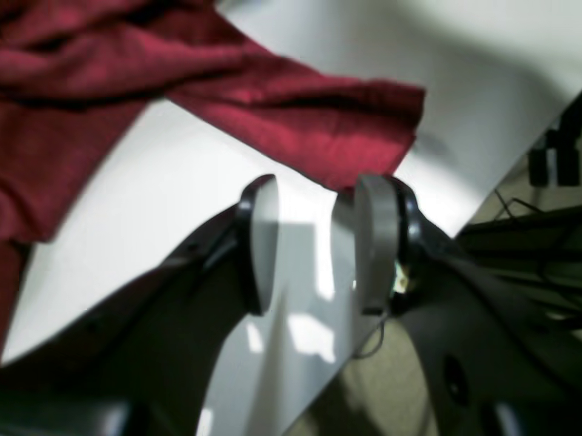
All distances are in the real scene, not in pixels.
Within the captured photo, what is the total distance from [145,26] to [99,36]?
20 millimetres

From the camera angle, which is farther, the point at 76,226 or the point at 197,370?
the point at 76,226

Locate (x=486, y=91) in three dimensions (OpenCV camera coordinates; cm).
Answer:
(8.2, -5.4, 13.1)

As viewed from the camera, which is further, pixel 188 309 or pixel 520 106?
pixel 520 106

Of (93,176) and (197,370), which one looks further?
(93,176)

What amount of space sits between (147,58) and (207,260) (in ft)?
0.366

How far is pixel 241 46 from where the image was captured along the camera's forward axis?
0.145 metres

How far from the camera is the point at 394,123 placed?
0.134 m

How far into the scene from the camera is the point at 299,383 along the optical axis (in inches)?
5.30

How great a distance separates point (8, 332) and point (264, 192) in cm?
14.0

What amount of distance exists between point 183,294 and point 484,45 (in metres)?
0.151

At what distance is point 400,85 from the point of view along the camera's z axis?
5.03 inches

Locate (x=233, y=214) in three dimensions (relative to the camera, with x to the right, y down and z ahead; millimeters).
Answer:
(-16, -1, 93)

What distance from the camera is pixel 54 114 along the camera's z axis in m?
0.157

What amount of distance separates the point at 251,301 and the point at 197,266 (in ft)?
0.088

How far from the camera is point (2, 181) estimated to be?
15.0cm

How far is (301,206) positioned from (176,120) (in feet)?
0.219

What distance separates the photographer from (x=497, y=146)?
0.129 metres

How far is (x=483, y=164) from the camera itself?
0.424 feet

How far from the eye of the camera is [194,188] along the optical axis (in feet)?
0.482

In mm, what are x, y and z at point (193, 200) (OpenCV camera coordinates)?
(-41, -7, 147)
